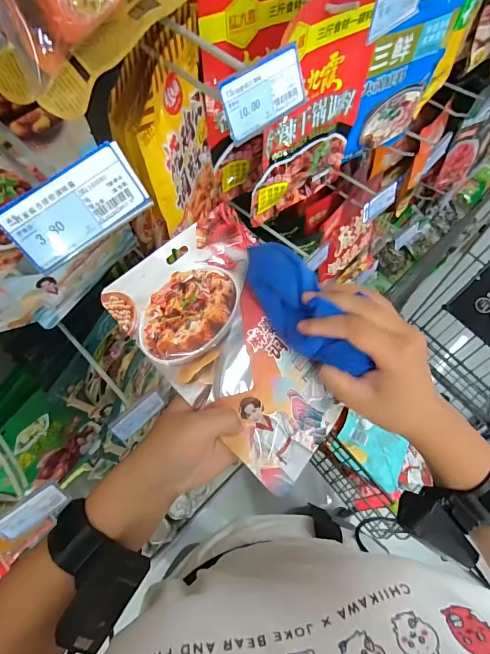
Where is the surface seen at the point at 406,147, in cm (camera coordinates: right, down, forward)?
(40.2, -44.4, 95.5)

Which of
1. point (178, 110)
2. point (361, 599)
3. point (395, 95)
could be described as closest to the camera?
point (361, 599)

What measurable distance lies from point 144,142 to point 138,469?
277 mm

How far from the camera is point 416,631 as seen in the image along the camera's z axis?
0.610ft

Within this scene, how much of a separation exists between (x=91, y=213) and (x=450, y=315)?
3.322 feet

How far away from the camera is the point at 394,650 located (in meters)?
0.18

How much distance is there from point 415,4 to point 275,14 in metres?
0.15

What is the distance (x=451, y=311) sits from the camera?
1014mm

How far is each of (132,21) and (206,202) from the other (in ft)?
0.88

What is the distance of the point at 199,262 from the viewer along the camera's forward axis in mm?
316

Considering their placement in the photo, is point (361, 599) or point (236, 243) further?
point (236, 243)

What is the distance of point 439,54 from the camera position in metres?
0.56

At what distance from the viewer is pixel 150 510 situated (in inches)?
11.29

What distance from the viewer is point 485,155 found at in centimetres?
115.5

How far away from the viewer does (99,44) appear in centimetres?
23.5

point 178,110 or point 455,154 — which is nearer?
point 178,110

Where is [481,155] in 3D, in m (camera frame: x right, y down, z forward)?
(0.696, -0.504, 1.132)

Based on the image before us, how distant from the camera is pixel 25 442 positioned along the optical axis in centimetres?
59.8

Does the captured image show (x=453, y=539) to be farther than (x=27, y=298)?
No

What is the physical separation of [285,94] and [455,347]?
3.115ft

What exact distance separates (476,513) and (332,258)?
59.0 cm

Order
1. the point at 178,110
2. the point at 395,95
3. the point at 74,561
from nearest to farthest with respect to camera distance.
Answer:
the point at 74,561
the point at 178,110
the point at 395,95

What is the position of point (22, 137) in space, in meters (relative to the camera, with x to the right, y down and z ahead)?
(-0.175, -0.149, 0.303)
